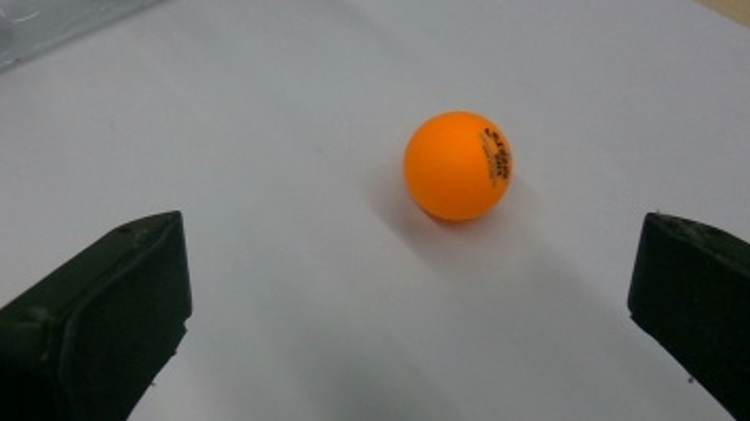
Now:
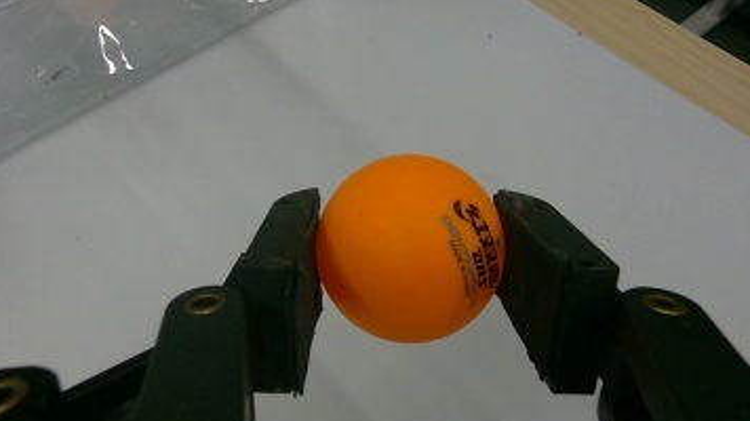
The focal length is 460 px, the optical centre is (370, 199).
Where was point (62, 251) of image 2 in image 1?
[97, 137]
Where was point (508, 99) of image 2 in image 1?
[548, 19]
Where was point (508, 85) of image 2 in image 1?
[547, 6]
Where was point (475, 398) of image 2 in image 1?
[520, 284]
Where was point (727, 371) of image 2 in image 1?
on the gripper
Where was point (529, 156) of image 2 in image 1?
[571, 69]
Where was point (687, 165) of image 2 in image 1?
[737, 82]
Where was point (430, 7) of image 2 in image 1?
out of view
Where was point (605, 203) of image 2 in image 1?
[651, 113]
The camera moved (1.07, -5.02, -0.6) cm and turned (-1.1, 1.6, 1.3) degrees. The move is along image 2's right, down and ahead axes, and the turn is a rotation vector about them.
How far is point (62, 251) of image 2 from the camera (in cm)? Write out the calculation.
Match in image 1: (97, 137)
Lens distortion: small
Corrected for the turn = (97, 137) rotated by (1.1, -1.6, -1.3) degrees = (77, 133)
Disparity in y = 133 − 251 = -118 px
Pixels from centre = 133 − 199 = -66 px
Depth = (focal length × move down − pixels from centre × move ahead) / disparity = (460 × (-5.02) − (-66) × (-0.6)) / (-118) = (-2309.2 − 39.6) / (-118) = -2348.8 / (-118) = 19.9 cm
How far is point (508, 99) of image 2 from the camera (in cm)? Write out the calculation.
Match in image 1: (548, 19)
Lens distortion: small
Corrected for the turn = (548, 19) rotated by (1.1, -1.6, -1.3) degrees = (531, 7)
Disparity in y = 7 − 99 = -92 px
Pixels from centre = 7 − 199 = -192 px
Depth = (focal length × move down − pixels from centre × move ahead) / disparity = (460 × (-5.02) − (-192) × (-0.6)) / (-92) = (-2309.2 − 115.2) / (-92) = -2424.4 / (-92) = 26.4 cm
